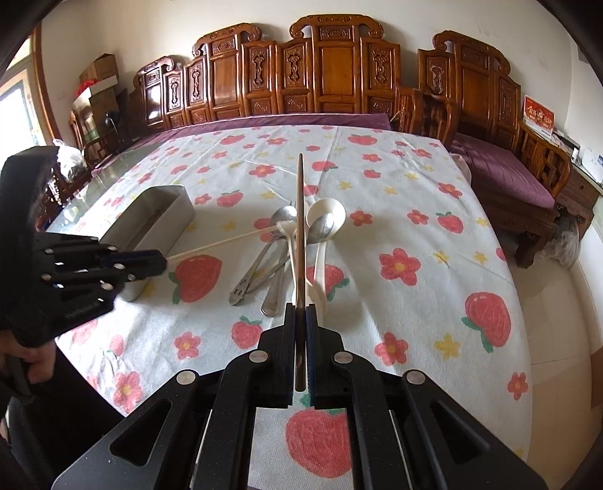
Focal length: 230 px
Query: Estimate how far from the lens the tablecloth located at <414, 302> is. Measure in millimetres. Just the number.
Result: 237
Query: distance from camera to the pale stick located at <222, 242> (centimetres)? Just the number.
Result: 32.2
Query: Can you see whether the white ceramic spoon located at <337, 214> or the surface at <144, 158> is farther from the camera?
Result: surface at <144, 158>
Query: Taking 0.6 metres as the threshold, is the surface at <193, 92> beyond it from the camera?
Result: yes
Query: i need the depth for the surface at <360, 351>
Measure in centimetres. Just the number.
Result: 20.8
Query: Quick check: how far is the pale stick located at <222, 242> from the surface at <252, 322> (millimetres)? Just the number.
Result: 137
